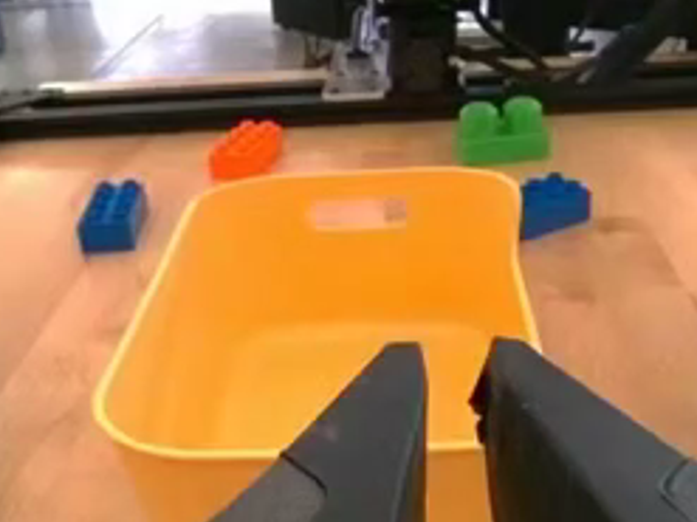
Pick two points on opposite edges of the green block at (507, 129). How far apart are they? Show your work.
Real size ≈ 6.1 cm
Endpoints: (458, 135), (546, 126)
Size in pixels = √((546 - 458)² + (135 - 126)²) = 88 px
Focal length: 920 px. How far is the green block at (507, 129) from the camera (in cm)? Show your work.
Depth = focal length × real size / size in pixels = 920 × 6.1 / 88 = 63.8 cm
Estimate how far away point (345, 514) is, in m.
0.07
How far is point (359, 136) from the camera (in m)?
0.71
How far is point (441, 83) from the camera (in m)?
0.74
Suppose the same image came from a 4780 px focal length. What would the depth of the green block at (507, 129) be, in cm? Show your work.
Depth = focal length × real size / size in pixels = 4780 × 6.1 / 88 = 331.3 cm
